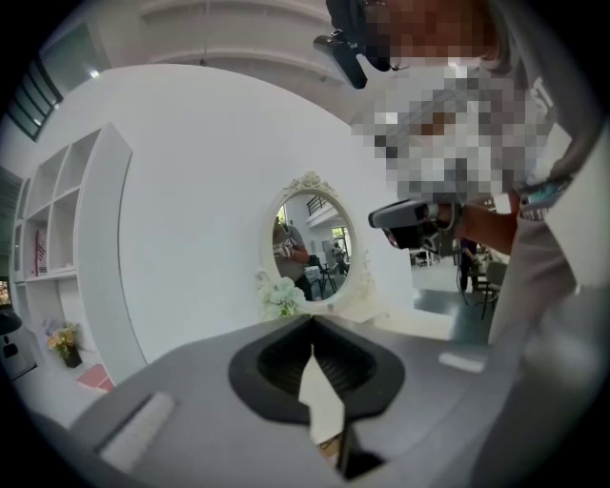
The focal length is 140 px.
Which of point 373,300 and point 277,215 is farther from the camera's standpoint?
point 373,300

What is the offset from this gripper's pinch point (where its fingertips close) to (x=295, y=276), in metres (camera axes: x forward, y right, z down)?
(0.414, -0.046, 0.059)

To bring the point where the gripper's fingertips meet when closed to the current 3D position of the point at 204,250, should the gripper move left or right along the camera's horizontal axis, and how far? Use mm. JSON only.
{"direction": "left", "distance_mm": 330}

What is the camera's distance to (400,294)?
832 mm

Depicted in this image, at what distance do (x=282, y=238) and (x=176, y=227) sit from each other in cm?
36.1

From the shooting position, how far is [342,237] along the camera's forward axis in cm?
63.9

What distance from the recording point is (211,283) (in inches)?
15.75

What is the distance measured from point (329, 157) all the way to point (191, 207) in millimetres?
628

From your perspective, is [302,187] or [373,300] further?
[373,300]

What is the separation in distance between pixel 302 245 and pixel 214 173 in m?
0.415

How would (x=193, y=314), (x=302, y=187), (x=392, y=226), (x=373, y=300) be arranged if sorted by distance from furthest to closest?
(x=373, y=300), (x=302, y=187), (x=193, y=314), (x=392, y=226)

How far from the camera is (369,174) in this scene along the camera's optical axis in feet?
2.586

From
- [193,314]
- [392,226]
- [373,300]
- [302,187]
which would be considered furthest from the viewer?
[373,300]

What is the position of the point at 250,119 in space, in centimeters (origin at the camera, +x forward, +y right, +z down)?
(48.1, -24.4, -55.3)

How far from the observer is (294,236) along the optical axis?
53.4cm

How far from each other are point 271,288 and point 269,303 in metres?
0.052

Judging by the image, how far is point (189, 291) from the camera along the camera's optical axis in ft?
1.215

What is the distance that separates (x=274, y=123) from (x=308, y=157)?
23.0cm

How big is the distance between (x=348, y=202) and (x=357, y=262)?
28.9 cm

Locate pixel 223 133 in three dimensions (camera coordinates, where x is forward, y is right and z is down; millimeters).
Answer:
(436, -328, -448)

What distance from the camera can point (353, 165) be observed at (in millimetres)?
717

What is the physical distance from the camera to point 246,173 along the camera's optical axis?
46.1 centimetres

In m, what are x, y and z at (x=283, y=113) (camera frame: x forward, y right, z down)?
(0.551, -0.111, -0.651)

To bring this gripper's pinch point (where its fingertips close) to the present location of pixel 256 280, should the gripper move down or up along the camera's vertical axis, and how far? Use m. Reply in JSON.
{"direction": "down", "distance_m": 0.060}

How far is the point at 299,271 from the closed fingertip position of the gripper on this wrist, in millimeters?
428

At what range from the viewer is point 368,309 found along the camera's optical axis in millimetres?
655

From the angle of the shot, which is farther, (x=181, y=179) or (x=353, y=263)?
(x=353, y=263)
